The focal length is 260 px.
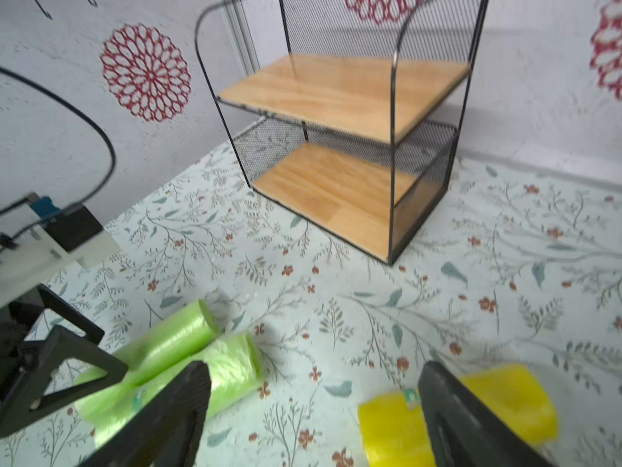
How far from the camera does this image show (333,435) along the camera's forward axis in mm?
237

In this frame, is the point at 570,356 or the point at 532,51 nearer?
the point at 570,356

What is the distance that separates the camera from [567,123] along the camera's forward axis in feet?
1.216

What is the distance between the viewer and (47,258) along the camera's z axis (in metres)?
0.200

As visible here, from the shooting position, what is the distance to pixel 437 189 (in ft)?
1.282

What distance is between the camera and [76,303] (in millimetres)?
408

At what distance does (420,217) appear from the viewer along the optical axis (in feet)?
1.201

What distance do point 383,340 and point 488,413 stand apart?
0.731 ft

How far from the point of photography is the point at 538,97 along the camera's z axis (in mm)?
374

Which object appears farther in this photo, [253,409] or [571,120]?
[571,120]

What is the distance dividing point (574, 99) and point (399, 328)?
1.258 feet

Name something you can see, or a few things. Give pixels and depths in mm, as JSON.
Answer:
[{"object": "shelf", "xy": [347, 93], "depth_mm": 289}]

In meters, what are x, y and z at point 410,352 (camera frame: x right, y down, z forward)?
(0.101, 0.113, 0.267)

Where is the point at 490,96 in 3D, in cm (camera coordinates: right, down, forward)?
(28.8, -20.5, 41.2)

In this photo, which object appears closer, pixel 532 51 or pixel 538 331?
pixel 538 331

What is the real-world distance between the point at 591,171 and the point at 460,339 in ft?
1.121

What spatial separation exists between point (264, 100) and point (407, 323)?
0.298 meters

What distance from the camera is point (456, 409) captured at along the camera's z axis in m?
0.073
